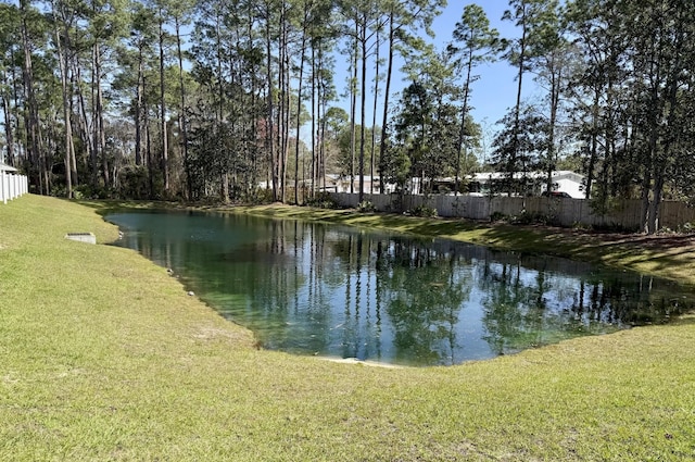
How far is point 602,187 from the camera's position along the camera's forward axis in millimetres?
25266

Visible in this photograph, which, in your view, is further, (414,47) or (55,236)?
(414,47)

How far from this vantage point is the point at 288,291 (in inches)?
564

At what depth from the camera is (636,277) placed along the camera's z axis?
703 inches

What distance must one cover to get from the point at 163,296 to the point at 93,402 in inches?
276

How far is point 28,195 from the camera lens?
30.2 metres

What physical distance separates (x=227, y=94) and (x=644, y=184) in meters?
41.0

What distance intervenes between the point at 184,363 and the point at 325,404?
8.20 feet

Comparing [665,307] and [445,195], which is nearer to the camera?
[665,307]

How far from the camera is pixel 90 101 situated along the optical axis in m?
57.7

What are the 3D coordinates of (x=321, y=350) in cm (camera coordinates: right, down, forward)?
(-52, 245, 941)

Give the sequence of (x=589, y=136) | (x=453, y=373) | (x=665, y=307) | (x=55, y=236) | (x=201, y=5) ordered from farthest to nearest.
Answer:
(x=201, y=5), (x=589, y=136), (x=55, y=236), (x=665, y=307), (x=453, y=373)

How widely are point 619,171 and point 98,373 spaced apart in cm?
2522

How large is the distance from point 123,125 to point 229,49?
26663 millimetres

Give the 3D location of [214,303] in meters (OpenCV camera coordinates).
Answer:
(-3.56, 1.95, 12.30)

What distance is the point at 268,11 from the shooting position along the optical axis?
43094 millimetres

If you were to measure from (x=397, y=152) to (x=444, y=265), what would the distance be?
20454 mm

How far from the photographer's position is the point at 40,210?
22828 millimetres

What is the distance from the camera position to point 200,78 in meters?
49.2

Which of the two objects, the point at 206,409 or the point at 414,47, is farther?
the point at 414,47

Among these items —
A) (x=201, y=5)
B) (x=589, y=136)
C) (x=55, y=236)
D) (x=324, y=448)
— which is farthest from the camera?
(x=201, y=5)

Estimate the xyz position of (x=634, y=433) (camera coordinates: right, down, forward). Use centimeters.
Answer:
(283, 199, 452)

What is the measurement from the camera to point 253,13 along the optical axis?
4428 centimetres
